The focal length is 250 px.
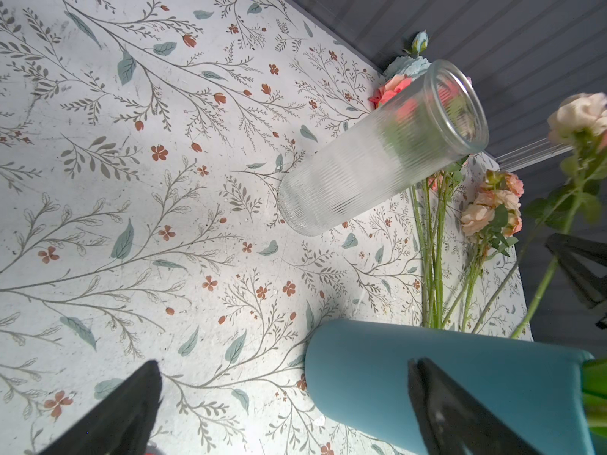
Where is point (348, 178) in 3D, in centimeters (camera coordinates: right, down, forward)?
(4.1, -4.2, 24.0)

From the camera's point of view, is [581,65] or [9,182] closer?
[9,182]

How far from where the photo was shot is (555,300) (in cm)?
65.5

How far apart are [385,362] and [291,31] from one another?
0.453 m

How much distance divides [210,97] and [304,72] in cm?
17.4

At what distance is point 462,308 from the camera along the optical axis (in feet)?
1.621

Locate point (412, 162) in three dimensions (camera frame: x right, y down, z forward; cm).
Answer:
(8.2, -4.6, 20.1)

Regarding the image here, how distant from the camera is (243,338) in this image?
25.8 cm

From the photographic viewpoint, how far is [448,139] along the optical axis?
176mm

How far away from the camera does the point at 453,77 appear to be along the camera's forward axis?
0.638ft

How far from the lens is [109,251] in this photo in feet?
0.692

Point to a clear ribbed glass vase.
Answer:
[379,154]

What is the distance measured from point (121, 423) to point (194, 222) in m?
0.206

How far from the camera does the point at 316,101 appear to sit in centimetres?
40.5

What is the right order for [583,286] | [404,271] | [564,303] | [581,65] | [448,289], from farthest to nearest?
1. [564,303]
2. [581,65]
3. [448,289]
4. [404,271]
5. [583,286]

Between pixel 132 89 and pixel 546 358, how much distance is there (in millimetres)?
384

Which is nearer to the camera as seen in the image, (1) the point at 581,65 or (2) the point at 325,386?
(2) the point at 325,386

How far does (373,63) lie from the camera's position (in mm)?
545
